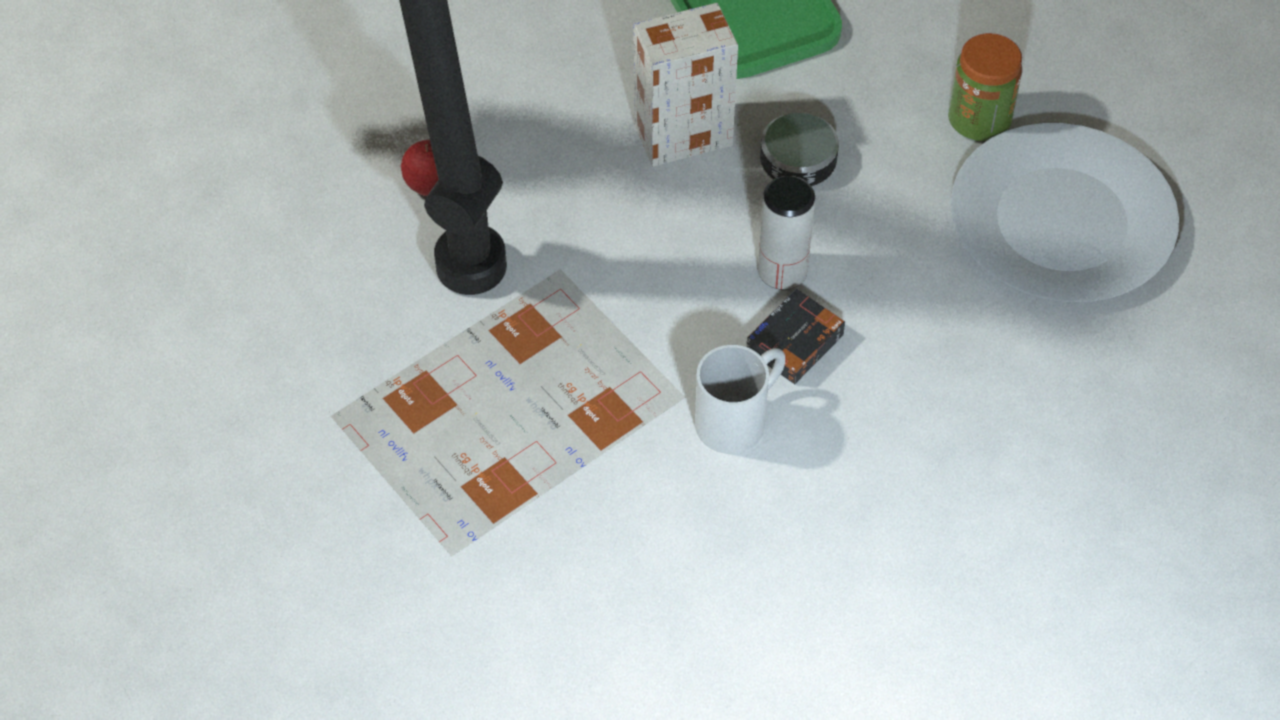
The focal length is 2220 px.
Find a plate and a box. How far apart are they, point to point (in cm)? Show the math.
Plate: pixel (1064, 212), depth ≈ 241.3 cm
Box: pixel (684, 83), depth ≈ 235.6 cm
Offset in the image plane ≈ 43.4 cm
Depth offset = 241.3 − 235.6 = 5.7 cm
Total distance = √(offset in the image plane² + depth offset²) = √(43.4² + 5.7²) = 43.8 cm
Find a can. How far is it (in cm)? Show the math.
Position in the image: (786, 232)
Edge pixels: (761, 230), (811, 234)
Size in the image = √((811 − 761)² + (234 − 230)²) = 50 px
Physical size ≈ 5.1 cm
Depth = focal length × physical size / size in the image = 2220 × 5.1 / 50 = 226.4 cm
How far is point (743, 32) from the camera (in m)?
2.561
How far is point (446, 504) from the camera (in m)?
2.213
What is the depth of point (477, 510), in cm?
220.9
